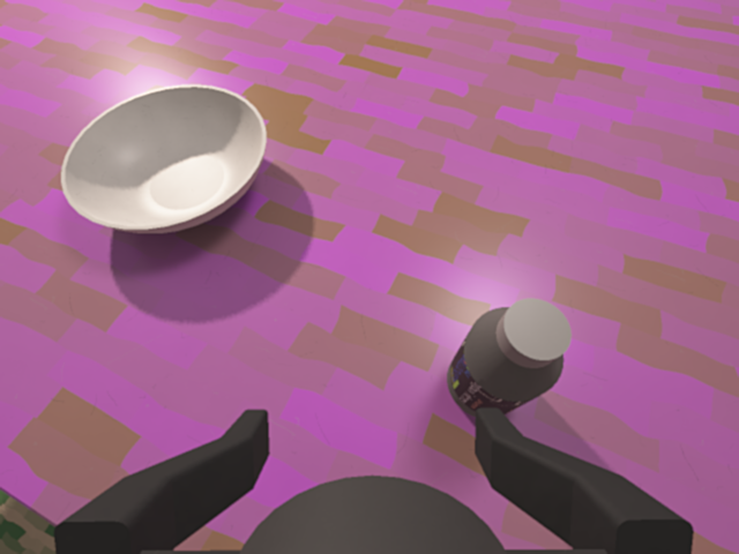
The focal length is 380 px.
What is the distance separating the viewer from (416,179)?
0.355 metres

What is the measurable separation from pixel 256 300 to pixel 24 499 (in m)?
0.185

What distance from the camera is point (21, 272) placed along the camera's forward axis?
0.316 metres

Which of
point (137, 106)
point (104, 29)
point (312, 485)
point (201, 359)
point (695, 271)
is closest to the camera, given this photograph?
point (312, 485)

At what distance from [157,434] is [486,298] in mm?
253

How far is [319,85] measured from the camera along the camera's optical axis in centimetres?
42.5

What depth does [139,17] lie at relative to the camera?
502mm

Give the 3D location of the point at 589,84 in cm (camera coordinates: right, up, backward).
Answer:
(24.1, 21.1, -41.5)

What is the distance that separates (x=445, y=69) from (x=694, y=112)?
0.857 feet

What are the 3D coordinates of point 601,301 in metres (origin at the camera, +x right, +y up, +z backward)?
(0.178, -0.019, -0.292)

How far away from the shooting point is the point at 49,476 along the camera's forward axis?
0.796 feet

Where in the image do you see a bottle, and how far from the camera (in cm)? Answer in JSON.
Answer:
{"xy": [509, 357], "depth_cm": 17.8}

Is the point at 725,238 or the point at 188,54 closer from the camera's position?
the point at 725,238

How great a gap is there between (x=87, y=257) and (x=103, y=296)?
0.147 feet

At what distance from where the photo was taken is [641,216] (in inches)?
12.96

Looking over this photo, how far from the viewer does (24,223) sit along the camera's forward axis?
1.120 feet

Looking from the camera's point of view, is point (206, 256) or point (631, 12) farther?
point (631, 12)

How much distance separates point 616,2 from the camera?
0.493m

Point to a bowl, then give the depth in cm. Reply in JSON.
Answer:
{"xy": [165, 159], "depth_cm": 36.9}
